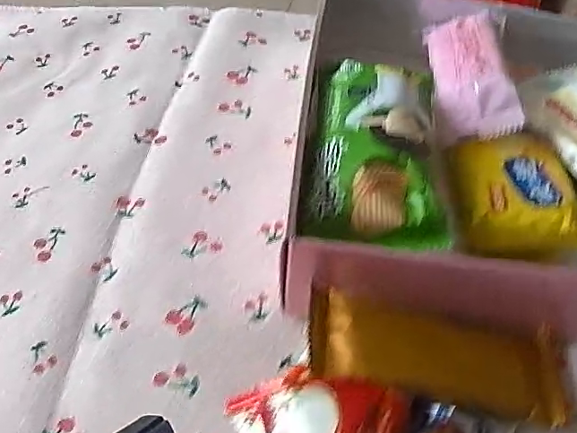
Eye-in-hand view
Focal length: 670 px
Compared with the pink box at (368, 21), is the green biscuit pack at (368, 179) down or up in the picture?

down

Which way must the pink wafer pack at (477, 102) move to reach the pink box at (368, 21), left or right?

left

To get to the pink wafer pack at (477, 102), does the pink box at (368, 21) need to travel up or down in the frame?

down

